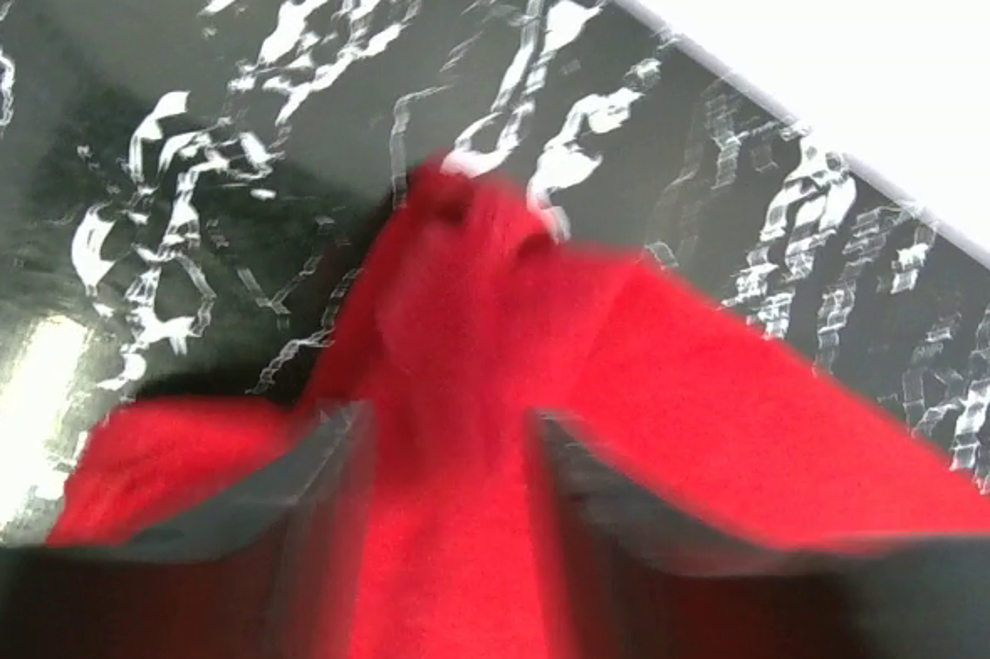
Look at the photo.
**Is the red cloth seen at (472, 317) inside 20 cm of the manipulator's finger tips?**
Yes.

